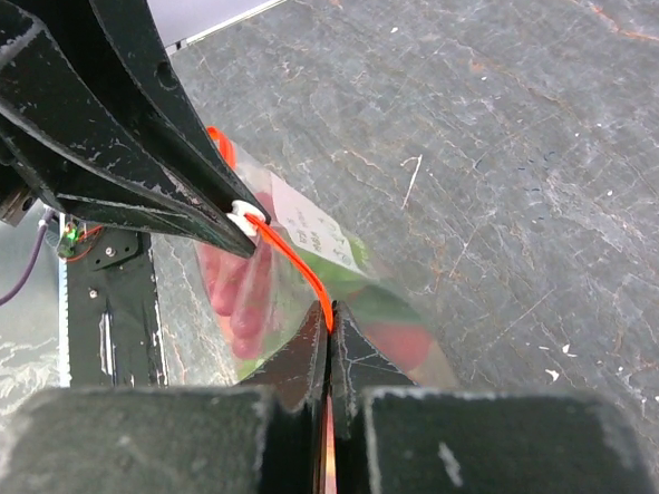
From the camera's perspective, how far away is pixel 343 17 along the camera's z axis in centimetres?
59.7

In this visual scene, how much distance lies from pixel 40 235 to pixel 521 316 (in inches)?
22.80

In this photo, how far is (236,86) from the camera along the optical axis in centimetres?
59.5

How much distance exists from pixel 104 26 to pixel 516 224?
0.386 meters

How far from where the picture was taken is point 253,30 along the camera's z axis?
63.3 centimetres

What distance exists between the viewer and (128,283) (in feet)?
1.659

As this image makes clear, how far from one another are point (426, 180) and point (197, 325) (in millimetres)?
288

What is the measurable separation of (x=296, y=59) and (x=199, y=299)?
34.2cm

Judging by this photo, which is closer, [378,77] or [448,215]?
[448,215]

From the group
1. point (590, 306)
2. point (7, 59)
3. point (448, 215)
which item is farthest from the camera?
point (448, 215)

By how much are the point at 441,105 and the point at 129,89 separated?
41.8 centimetres

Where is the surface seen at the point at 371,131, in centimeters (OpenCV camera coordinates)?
(4.9, -13.4, 50.7)

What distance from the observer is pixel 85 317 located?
50.0 cm

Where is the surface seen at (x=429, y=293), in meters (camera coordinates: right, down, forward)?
(0.096, 0.045, 0.413)

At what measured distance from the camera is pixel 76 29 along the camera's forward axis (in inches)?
5.01

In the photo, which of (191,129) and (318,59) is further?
(318,59)

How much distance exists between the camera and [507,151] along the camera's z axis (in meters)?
0.452

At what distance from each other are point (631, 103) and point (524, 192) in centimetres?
14.7

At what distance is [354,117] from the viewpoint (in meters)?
0.522

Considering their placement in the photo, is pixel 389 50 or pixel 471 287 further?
pixel 389 50

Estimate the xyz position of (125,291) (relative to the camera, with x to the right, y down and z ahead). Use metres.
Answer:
(-0.235, 0.052, 0.502)

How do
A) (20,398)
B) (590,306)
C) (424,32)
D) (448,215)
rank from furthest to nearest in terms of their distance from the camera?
(424,32)
(20,398)
(448,215)
(590,306)

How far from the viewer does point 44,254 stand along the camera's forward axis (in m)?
0.559
